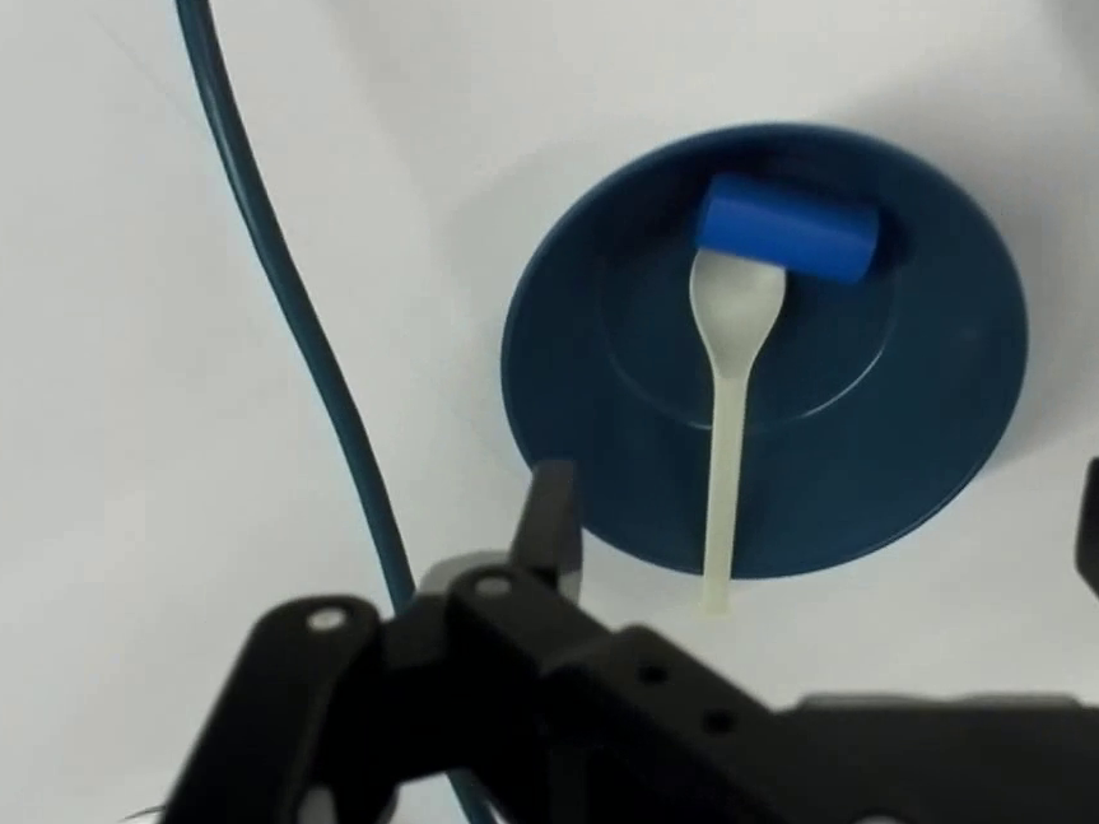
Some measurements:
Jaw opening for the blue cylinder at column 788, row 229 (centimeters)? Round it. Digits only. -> 3
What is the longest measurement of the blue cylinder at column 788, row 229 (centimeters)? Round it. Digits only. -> 6
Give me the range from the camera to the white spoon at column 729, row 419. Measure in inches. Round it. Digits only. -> 14
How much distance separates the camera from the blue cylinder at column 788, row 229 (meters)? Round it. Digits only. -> 0.32
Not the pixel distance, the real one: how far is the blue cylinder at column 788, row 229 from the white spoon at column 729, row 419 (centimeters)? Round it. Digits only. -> 8
